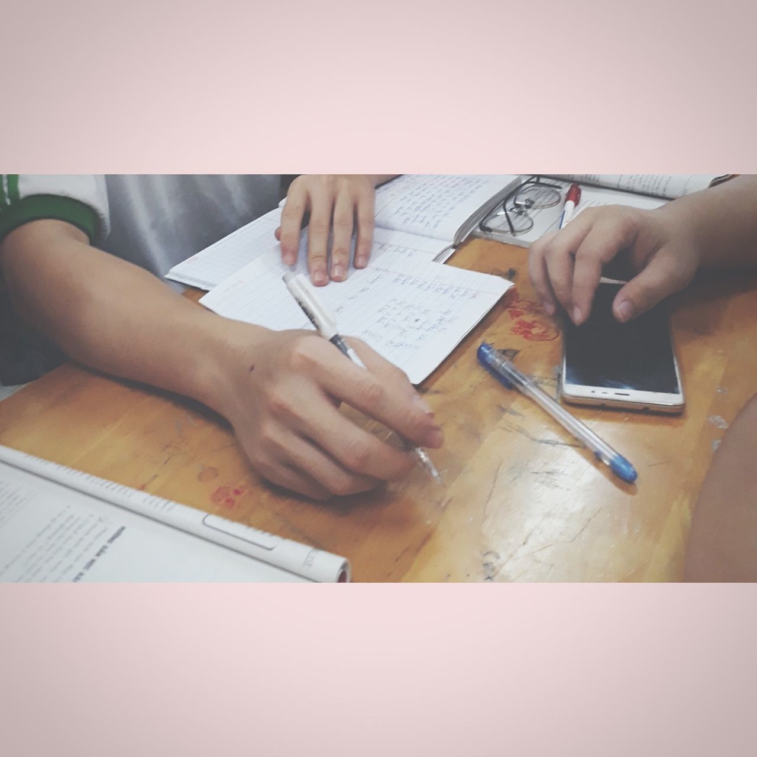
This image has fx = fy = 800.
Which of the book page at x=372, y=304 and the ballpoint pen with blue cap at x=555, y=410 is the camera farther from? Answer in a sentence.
As for the book page at x=372, y=304 and the ballpoint pen with blue cap at x=555, y=410, the farther away is the book page.
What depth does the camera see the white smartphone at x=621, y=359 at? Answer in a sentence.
The camera is separated from the white smartphone at x=621, y=359 by 486mm.
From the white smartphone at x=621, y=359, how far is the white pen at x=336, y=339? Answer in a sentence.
The vector from the white smartphone at x=621, y=359 to the white pen at x=336, y=339 has a length of 177mm.
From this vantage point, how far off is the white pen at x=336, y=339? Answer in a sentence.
In camera coordinates, the white pen at x=336, y=339 has a depth of 440mm.
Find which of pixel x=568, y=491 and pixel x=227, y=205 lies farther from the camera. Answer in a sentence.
Out of pixel x=568, y=491 and pixel x=227, y=205, the one further from the camera is pixel x=227, y=205.
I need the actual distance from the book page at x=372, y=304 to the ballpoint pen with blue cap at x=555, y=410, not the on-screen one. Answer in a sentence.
Going straight from the book page at x=372, y=304 to the ballpoint pen with blue cap at x=555, y=410 covers 154mm.
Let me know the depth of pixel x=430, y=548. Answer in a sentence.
Pixel x=430, y=548 lies at roughly 410mm from the camera.
